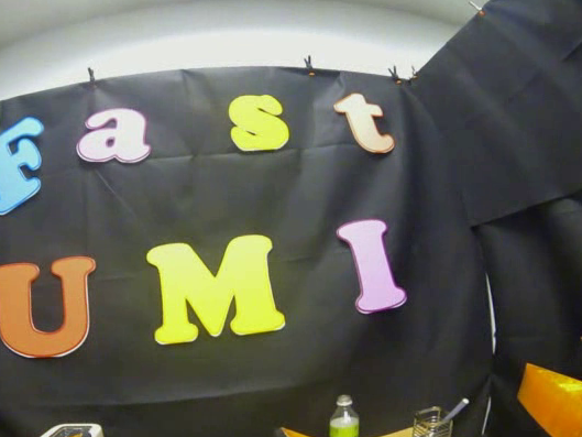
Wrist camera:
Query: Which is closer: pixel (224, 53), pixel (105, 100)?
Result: pixel (105, 100)
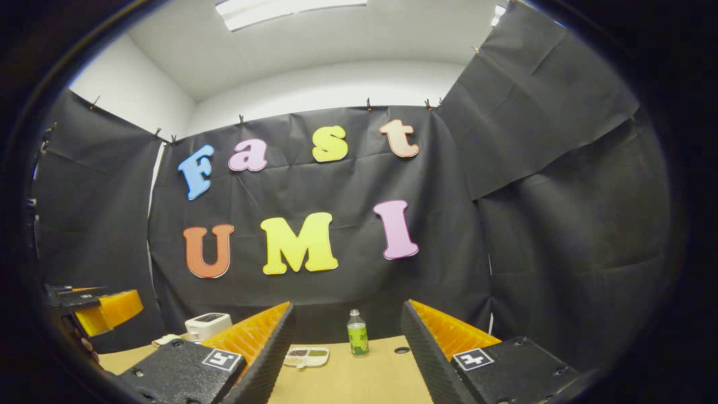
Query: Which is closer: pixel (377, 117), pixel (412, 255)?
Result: pixel (412, 255)
